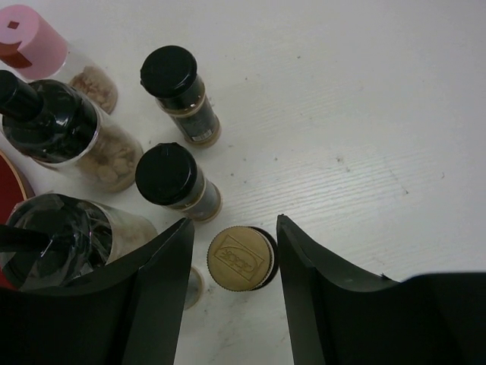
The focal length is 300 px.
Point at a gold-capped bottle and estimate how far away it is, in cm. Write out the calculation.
Position in the image: (241, 259)
Edges: (242, 226), (242, 291)
Size in the image = 291 - 226 = 65 px
Physical size ≈ 2.7 cm
Distance = focal length * physical size / size in the image = 300 * 2.7 / 65 = 12.5 cm
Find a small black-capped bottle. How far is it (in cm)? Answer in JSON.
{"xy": [168, 174], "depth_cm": 18.8}
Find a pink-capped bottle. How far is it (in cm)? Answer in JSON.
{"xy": [27, 37], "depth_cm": 22.5}
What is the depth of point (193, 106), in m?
0.232
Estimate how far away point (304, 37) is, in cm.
32.5
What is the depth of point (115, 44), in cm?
34.7
